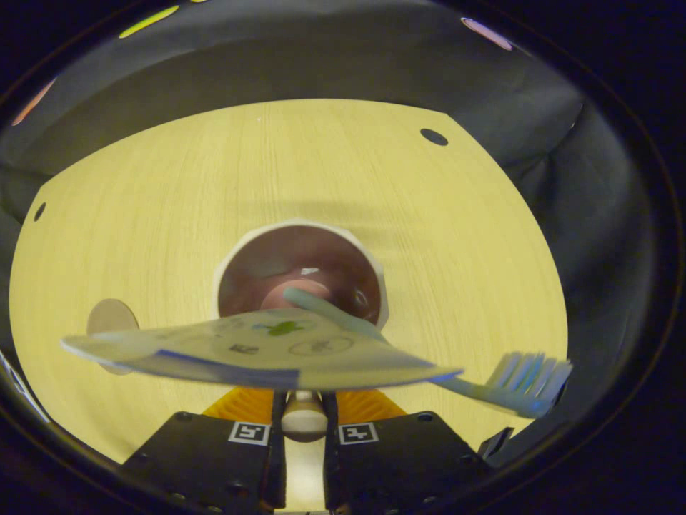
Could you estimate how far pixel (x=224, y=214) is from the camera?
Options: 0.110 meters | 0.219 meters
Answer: 0.219 meters
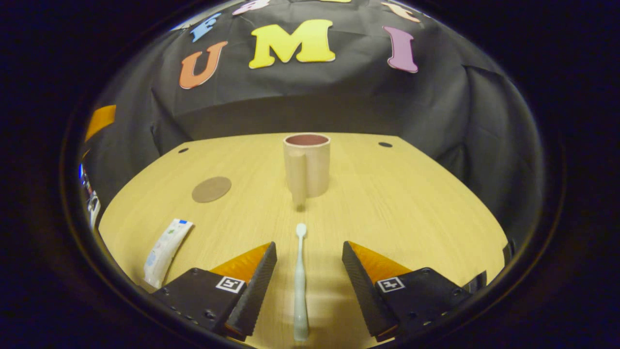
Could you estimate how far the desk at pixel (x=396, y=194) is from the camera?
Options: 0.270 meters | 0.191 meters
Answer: 0.270 meters
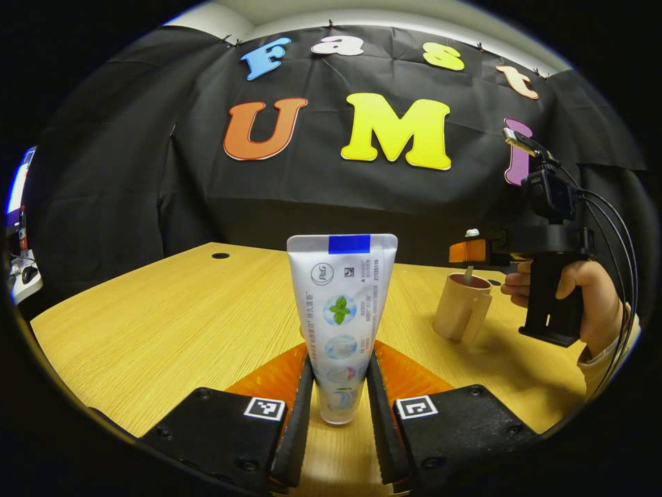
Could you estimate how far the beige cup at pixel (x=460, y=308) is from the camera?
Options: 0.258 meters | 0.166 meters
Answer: 0.258 meters
